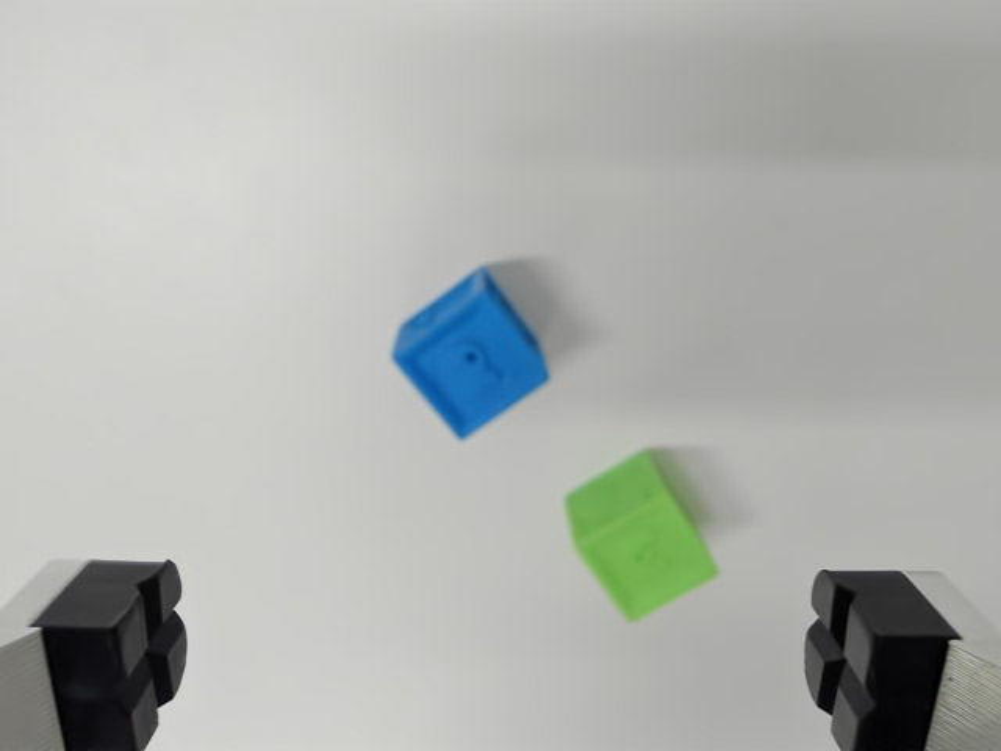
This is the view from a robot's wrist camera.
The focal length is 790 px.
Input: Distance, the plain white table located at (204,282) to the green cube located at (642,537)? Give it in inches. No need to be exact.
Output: roughly 10 in
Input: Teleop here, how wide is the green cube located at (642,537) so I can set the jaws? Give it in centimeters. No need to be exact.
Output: roughly 6 cm
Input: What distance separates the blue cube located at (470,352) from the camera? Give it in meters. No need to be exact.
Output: roughly 0.36 m
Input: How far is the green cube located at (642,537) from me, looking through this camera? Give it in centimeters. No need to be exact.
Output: roughly 40 cm
